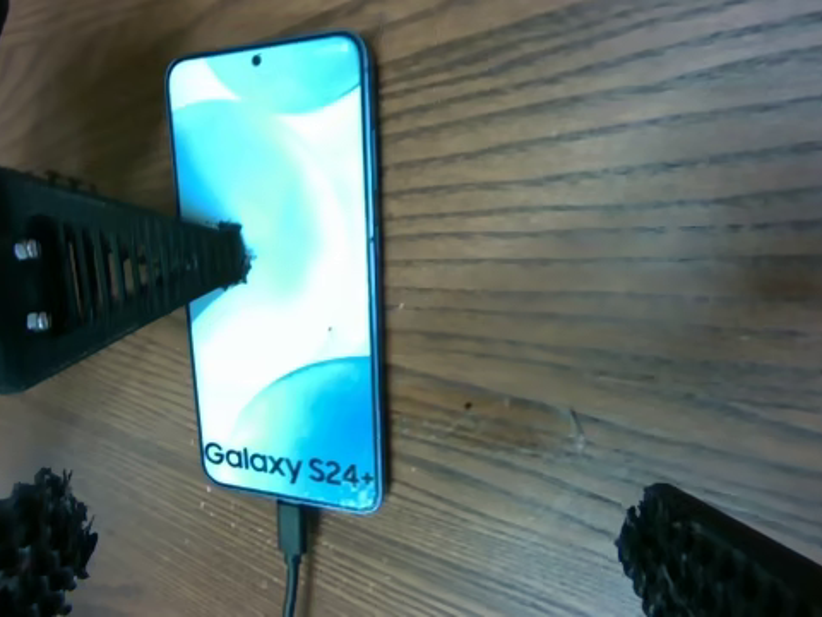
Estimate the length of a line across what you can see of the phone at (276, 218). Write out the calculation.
Actual span: about 16.1 cm
Edge pixels: (269, 44), (288, 499)
Apparent span = sqrt((288 - 269)^2 + (499 - 44)^2) = 455 px
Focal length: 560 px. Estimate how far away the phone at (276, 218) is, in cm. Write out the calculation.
Depth = focal length * actual span / apparent span = 560 * 16.1 / 455 = 19.8 cm
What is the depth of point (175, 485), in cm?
26.9
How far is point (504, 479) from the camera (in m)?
0.174
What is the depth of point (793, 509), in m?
0.134
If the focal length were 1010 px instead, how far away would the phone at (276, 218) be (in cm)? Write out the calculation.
Depth = focal length * actual span / apparent span = 1010 * 16.1 / 455 = 35.7 cm
